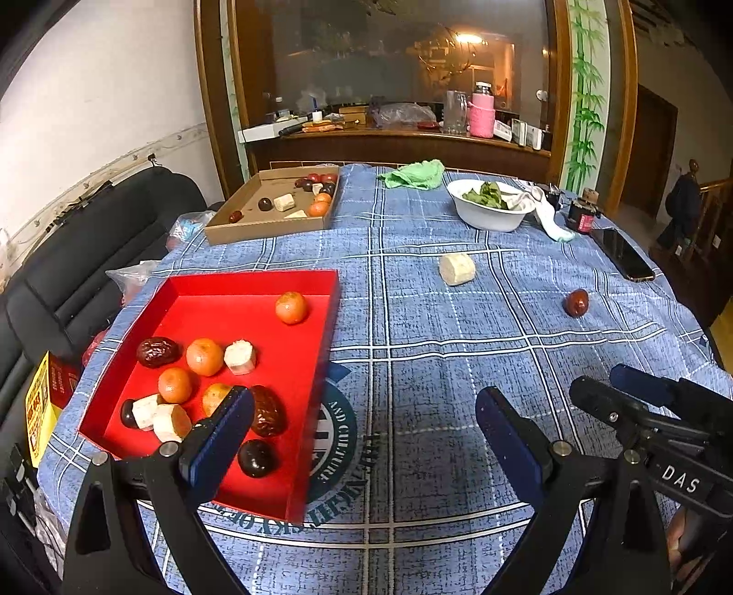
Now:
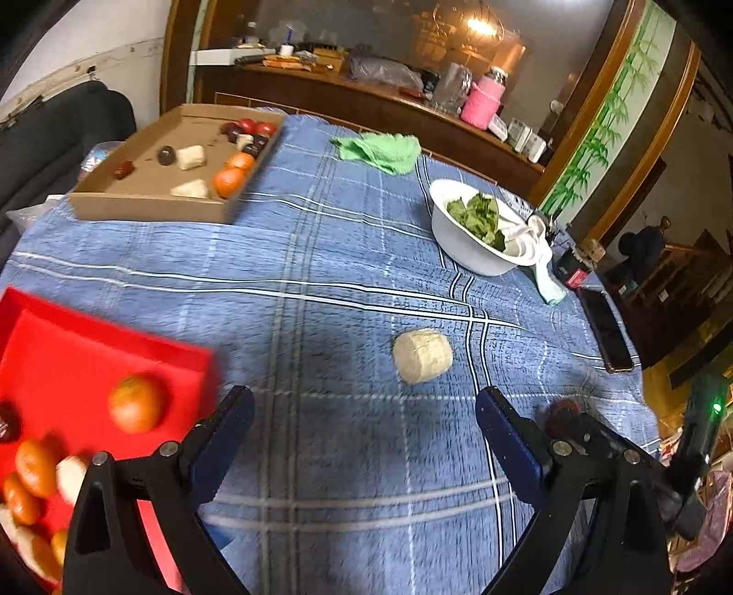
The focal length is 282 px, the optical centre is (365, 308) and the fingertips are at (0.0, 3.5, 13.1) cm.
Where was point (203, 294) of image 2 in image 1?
[321, 264]
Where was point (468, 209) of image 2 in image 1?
[479, 194]
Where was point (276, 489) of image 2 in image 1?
[378, 340]
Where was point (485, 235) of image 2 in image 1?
[489, 204]
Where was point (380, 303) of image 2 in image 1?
[428, 251]
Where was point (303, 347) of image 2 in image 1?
[386, 277]
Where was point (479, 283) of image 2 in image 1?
[495, 235]
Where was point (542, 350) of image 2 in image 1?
[548, 262]
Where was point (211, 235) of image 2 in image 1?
[318, 237]
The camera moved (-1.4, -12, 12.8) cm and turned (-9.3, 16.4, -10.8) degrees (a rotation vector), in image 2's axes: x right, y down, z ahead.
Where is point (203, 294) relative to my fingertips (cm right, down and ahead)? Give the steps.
In image 1: (321, 264)
Lens distortion: noticeable, but triangulation still works here
Without the rotation = (321, 264) rotated by (9.3, -16.4, 10.8) degrees = (244, 192)
Disparity in y = 192 - 294 = -102 px
Pixels from centre = 192 - 308 = -116 px
Depth = (focal length * move down - pixels from centre * move ahead) / disparity = (282 * (-12) - (-116) * 12.8) / (-102) = (-3384 - (-1484.8)) / (-102) = -1899.2 / (-102) = 18.6 cm
Right of the camera ≈ -12.2 cm
Down from the camera ≈ -1.0 cm
Offset = (right, down, depth) - fingertips = (-12.2, -1.0, 18.6) - (0.0, 3.5, 13.1) = (-12.2, -4.5, 5.5) cm
If I closed now, would that point be between the fingertips? no
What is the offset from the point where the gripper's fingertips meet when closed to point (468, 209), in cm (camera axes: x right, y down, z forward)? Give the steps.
In image 1: (479, 194)
Lens distortion: too large to triangulate
Depth ≈ 31.1 cm
Right of the camera ≈ 12.5 cm
Down from the camera ≈ -11.9 cm
Offset = (right, down, depth) - fingertips = (12.5, -11.9, 31.1) - (0.0, 3.5, 13.1) = (12.5, -15.4, 18.0) cm
If I closed now, would that point be between the fingertips? no
